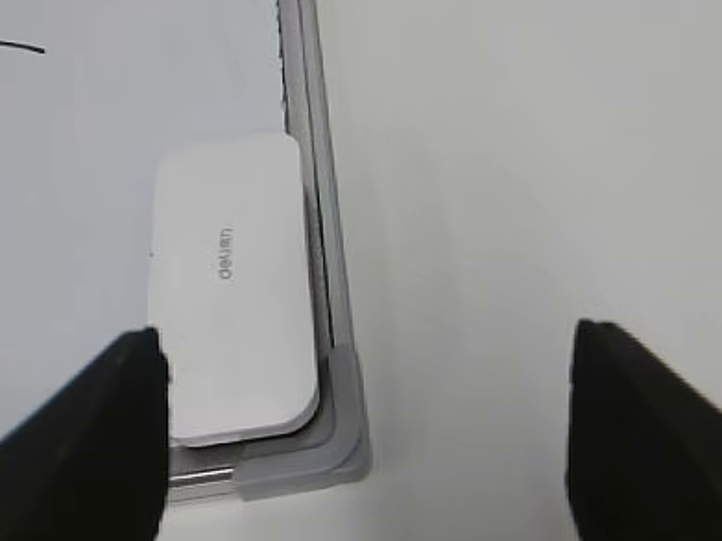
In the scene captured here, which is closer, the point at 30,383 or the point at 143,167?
the point at 30,383

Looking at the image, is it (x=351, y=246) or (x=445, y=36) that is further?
(x=445, y=36)

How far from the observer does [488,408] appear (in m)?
0.34

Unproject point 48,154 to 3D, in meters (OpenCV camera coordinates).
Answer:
(-0.144, -0.054, 0.418)

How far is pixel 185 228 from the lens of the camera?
367 mm

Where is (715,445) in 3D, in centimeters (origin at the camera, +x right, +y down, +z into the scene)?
(3.4, 1.7, 8.9)

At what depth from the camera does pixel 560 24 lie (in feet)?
1.44

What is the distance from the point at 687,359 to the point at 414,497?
115 mm

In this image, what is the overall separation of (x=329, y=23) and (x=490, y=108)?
98 millimetres

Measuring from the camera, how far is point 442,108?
417 millimetres

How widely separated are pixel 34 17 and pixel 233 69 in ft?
0.39

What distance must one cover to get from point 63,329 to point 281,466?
11.2 centimetres

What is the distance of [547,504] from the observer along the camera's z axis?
32.2 centimetres

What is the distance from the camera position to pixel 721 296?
356 mm

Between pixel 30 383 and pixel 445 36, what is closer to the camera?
pixel 30 383

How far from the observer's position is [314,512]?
12.93 inches

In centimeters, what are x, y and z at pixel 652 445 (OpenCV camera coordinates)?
(2.9, 1.8, 9.3)

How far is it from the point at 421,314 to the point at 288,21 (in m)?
0.18

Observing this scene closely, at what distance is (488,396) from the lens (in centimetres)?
34.4

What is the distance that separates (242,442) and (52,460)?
0.24 m

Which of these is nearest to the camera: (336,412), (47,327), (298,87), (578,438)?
(578,438)

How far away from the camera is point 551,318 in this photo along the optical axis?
358mm

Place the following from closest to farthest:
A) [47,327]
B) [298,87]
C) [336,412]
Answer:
[336,412], [47,327], [298,87]
